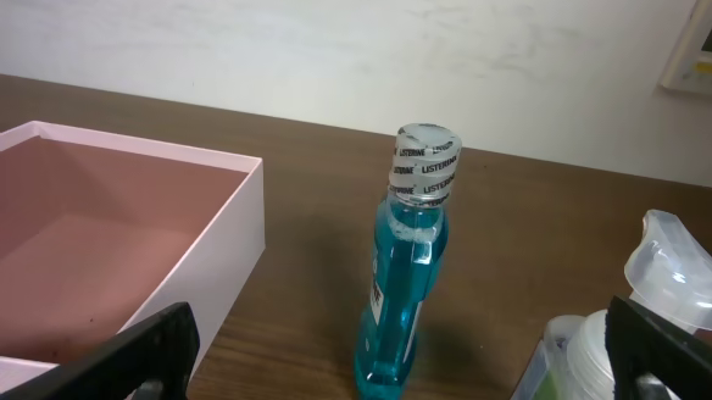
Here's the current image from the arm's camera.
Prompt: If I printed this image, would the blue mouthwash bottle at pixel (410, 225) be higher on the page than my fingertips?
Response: Yes.

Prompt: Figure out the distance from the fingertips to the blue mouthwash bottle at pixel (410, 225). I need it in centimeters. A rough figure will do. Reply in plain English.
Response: The separation between the fingertips and the blue mouthwash bottle at pixel (410, 225) measures 9 centimeters.

